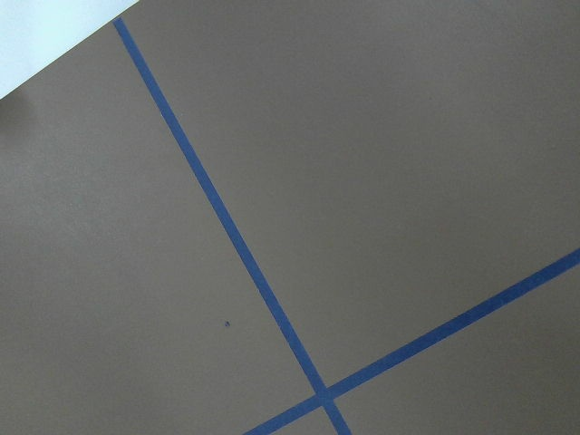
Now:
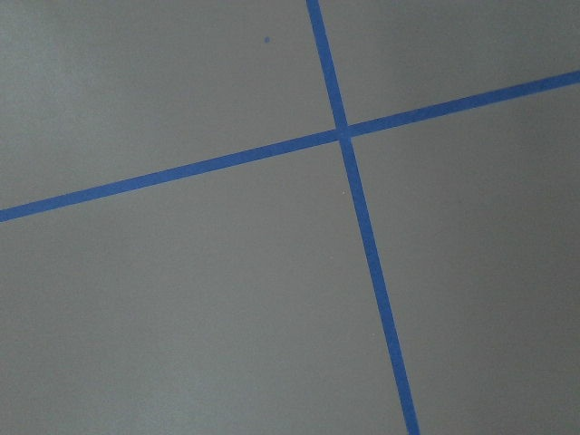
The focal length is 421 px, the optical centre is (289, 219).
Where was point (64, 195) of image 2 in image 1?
out of view
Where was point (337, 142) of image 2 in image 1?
[321, 407]
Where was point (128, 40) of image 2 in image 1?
[106, 357]
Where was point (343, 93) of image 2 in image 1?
[312, 358]
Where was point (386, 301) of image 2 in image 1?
out of view
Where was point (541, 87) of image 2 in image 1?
[504, 301]
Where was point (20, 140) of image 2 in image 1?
out of view
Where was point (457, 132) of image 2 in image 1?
[435, 369]
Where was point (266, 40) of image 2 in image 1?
[227, 325]
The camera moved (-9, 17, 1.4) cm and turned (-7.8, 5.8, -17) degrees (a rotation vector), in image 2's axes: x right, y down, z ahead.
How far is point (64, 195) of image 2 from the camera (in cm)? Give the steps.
Match in image 1: out of view, so can't triangulate
Depth by eye ≈ 37.0 cm
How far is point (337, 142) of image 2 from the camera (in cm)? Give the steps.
Match in image 1: (321, 407)
Lens distortion: small
Without the rotation = (321, 407) rotated by (7.8, -5.8, 17) degrees = (233, 338)
Shift in y = 338 - 142 = 196 px
Pixels from centre = 338 - 219 = 119 px
Depth = (focal length · move down - pixels from centre · move ahead) / shift = (421 · 17 - 119 · 1.4) / 196 = (7157 - 166.6) / 196 = 6990.4 / 196 = 35.7 cm
